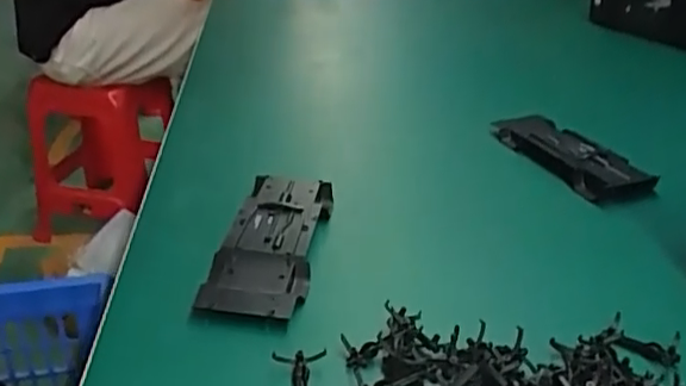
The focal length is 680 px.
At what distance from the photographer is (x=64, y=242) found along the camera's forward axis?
6.854 ft

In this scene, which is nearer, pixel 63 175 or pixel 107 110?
pixel 107 110

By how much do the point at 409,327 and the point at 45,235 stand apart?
6.439 feet

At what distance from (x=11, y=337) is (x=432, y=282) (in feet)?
3.086

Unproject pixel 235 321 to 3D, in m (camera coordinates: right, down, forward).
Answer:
(-0.077, 0.091, 0.483)

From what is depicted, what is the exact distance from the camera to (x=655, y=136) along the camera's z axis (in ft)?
4.925

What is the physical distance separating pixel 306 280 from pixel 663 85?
3.691 ft

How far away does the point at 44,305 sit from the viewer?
1.082 metres

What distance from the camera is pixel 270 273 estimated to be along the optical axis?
519 millimetres

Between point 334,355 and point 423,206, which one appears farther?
point 423,206

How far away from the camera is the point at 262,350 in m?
0.450

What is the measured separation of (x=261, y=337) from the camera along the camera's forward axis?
18.28 inches

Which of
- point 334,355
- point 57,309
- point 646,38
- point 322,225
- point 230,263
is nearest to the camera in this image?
point 334,355

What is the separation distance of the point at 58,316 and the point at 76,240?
0.994 metres

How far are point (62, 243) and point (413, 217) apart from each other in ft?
3.624

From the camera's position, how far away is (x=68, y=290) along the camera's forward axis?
1079 mm

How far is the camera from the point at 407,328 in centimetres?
45.7

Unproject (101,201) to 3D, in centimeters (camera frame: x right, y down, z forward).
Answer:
(-68.8, 2.5, 193.7)

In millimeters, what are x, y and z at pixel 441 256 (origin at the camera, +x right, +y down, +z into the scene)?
(237, 153, 1635)

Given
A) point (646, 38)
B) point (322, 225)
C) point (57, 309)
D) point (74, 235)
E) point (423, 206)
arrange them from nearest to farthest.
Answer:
point (322, 225), point (57, 309), point (646, 38), point (423, 206), point (74, 235)

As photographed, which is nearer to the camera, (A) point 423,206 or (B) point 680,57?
(B) point 680,57

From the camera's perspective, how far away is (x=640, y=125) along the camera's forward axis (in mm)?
1500

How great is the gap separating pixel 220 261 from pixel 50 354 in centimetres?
73.8
